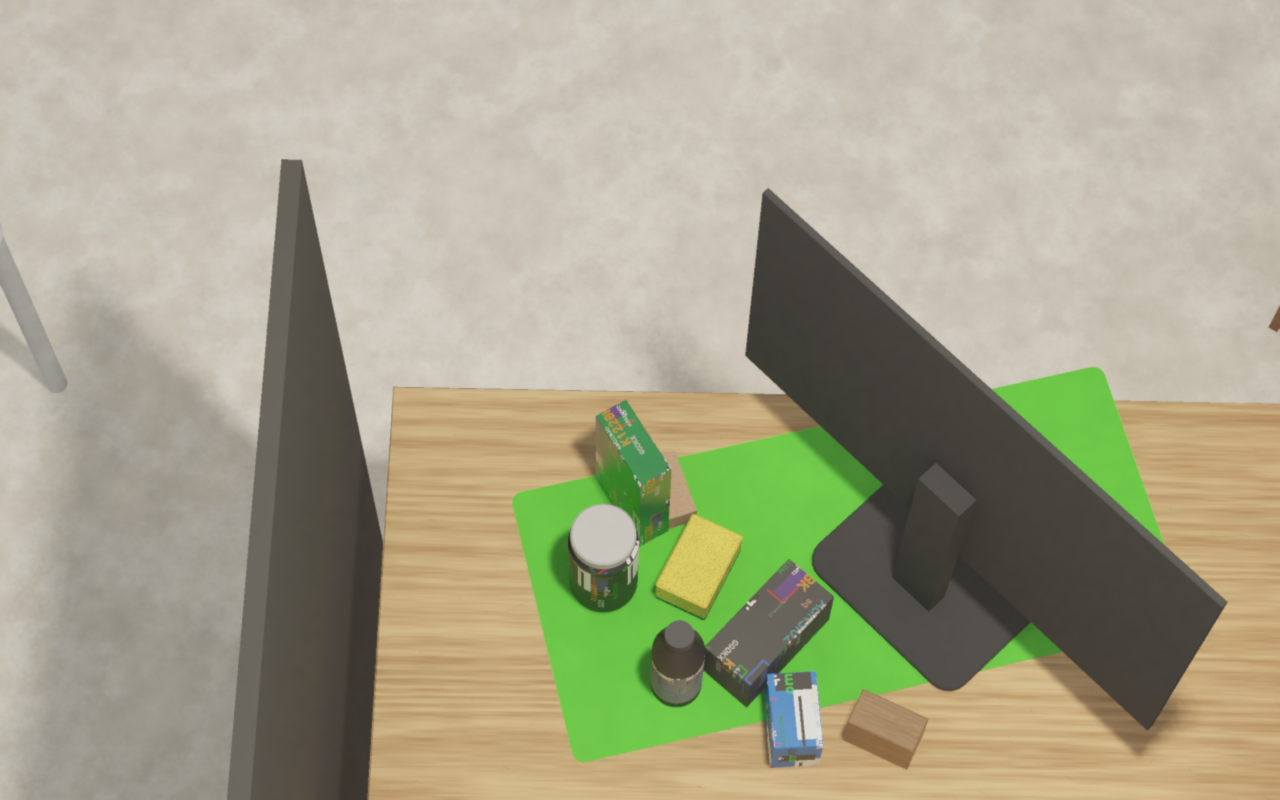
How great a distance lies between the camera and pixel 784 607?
2.75 m

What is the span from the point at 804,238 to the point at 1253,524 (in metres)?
0.71

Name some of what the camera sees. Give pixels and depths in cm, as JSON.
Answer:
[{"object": "monitor", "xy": [962, 494], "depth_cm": 257.7}, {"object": "jar", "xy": [603, 558], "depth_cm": 269.4}]

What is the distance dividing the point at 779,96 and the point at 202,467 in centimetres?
98.8

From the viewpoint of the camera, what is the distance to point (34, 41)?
3824 millimetres

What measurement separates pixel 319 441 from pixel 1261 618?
102.6 centimetres

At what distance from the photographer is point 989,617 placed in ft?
9.22

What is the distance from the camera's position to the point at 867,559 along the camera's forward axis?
2837 mm

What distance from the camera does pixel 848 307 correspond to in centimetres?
250.7

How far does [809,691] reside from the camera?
271.3 cm

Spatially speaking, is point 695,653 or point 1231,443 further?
point 1231,443

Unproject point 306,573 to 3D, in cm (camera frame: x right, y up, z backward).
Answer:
(-33.0, -17.1, -259.0)

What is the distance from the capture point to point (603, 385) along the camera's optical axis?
3601mm

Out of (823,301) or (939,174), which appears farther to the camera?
(939,174)

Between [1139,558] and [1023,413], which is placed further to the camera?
[1023,413]

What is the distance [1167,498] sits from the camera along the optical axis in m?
2.88

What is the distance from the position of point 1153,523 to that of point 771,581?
44.2cm

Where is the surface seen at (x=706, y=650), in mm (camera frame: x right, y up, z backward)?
(69, -261, -2729)
